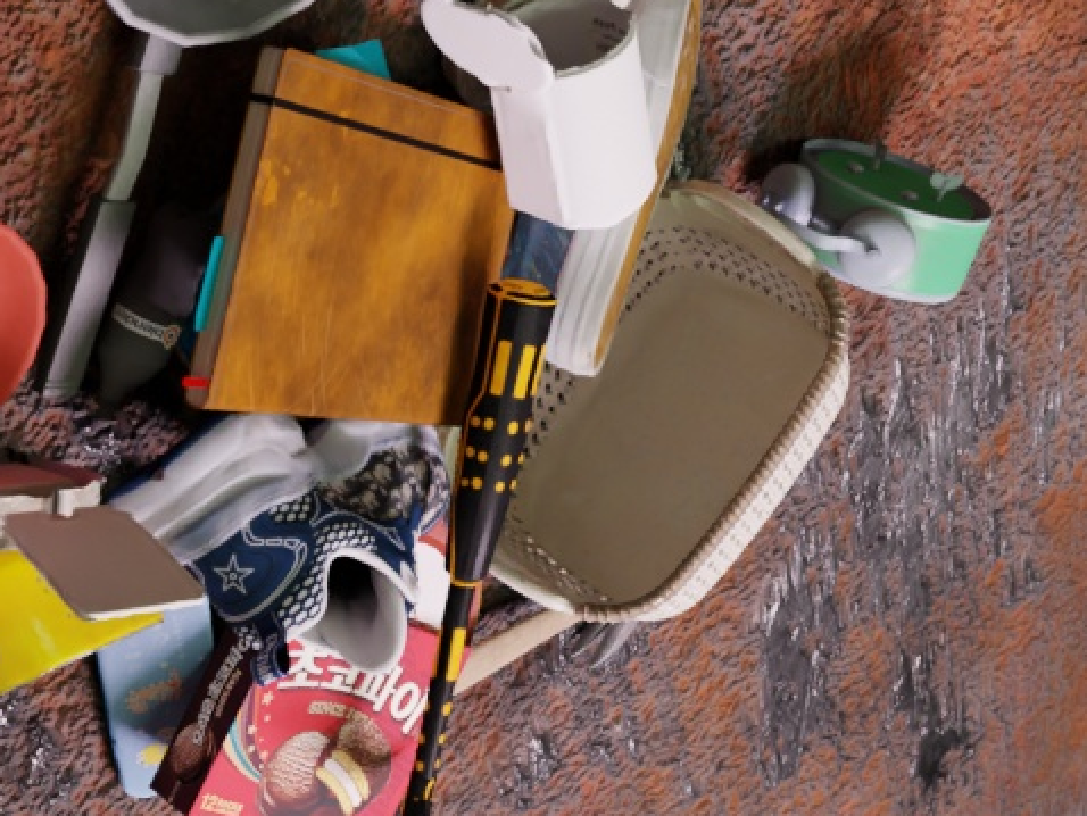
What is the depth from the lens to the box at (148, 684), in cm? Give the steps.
Opposite edges: (201, 595), (122, 789)
Physical size parallel to the image plane: about 11.1 cm
Apparent size = sqrt((201 - 122)^2 + (789 - 595)^2) = 209 px
Focal length: about 2090 px
Depth = focal length * physical size / apparent size = 2090 * 11.1 / 209 = 111.0 cm
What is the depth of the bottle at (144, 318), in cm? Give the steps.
Opposite edges: (187, 206), (108, 410)
Physical size parallel to the image plane: about 10.4 cm
Apparent size = sqrt((187 - 108)^2 + (410 - 206)^2) = 219 px
Depth = focal length * physical size / apparent size = 2090 * 10.4 / 219 = 99.3 cm
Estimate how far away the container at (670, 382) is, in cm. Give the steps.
Opposite edges: (791, 236), (543, 608)
Physical size parallel to the image plane: about 25.5 cm
Apparent size = sqrt((791 - 543)^2 + (608 - 236)^2) = 447 px
Depth = focal length * physical size / apparent size = 2090 * 25.5 / 447 = 119.2 cm
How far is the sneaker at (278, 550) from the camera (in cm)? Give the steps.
Opposite edges: (110, 504), (445, 504)
Physical size parallel to the image plane: about 16.7 cm
Apparent size = 445 - 110 = 335 px
Depth = focal length * physical size / apparent size = 2090 * 16.7 / 335 = 104.2 cm
